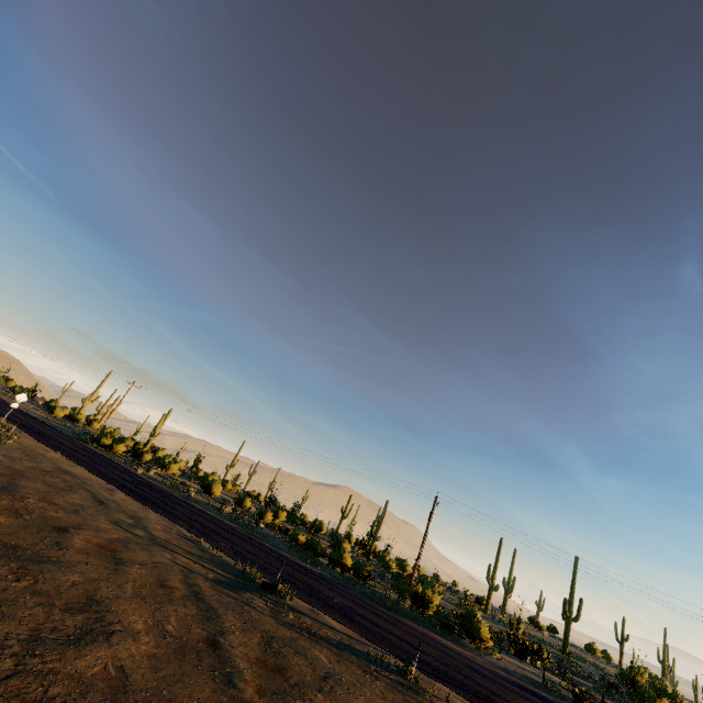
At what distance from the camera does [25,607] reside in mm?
7223

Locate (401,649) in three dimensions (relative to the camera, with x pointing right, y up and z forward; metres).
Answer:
(2.12, -12.67, 14.94)

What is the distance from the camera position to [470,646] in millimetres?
21906

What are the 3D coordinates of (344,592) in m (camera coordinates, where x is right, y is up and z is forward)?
(-0.43, -14.61, 21.30)

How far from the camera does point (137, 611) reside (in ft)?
29.4

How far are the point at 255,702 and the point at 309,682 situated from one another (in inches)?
91.0

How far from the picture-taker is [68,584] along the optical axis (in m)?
8.77

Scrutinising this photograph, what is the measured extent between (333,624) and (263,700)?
7716 mm

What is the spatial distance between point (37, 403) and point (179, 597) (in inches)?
3083

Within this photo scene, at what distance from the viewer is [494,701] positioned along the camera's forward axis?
539 inches

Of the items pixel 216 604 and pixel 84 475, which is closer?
pixel 216 604

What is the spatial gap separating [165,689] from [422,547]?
2456cm

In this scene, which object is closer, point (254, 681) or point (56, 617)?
point (56, 617)

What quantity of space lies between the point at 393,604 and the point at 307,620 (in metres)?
13.4

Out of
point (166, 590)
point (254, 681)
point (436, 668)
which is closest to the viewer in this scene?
point (254, 681)

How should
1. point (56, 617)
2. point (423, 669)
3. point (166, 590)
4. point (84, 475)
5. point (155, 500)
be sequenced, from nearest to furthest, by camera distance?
point (56, 617), point (166, 590), point (423, 669), point (84, 475), point (155, 500)

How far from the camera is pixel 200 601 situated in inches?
440

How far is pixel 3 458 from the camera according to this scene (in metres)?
17.6

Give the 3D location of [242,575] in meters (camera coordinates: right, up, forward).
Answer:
(-4.81, -9.84, 15.47)

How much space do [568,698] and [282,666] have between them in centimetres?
2075

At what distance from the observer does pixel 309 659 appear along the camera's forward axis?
10.4 m

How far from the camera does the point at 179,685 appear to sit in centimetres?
698

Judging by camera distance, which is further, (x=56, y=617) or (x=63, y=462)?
(x=63, y=462)
